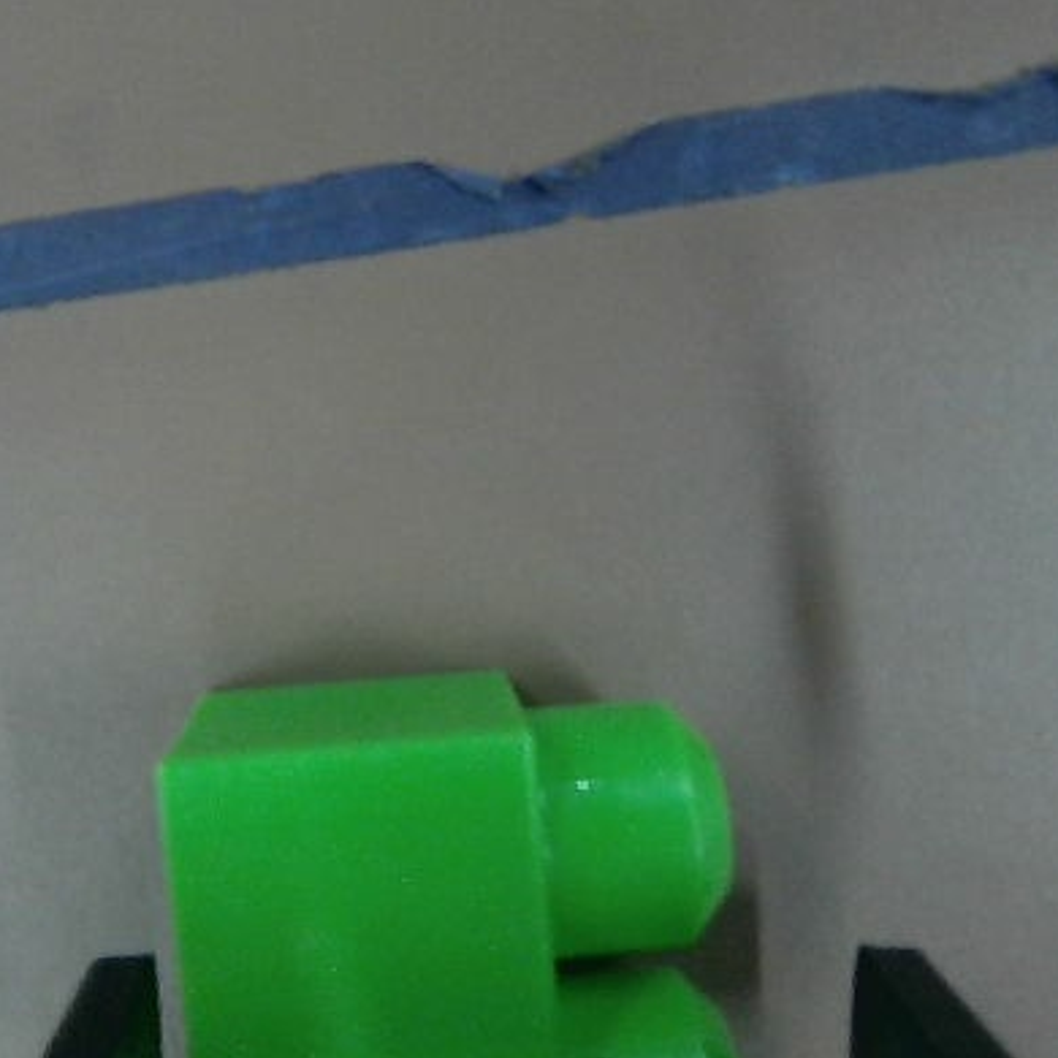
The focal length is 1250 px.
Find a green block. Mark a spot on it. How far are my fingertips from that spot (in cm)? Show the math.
Where the fingertips would meet: pixel (502, 1000), depth ≈ 16.0 cm
Green block: pixel (392, 850), depth ≈ 12.7 cm
Forward = object depth - fingertip depth = 12.7 - 16.0 = -3.3 cm
Right of the fingertips ≈ -1.3 cm
Down from the fingertips ≈ -2.8 cm
Total distance = √(forward² + right² + down²) = √((-3.3)² + (-1.3)² + (-2.8)²) = 4.5 cm
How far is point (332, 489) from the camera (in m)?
0.153
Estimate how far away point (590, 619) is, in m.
0.155
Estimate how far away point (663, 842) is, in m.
0.134
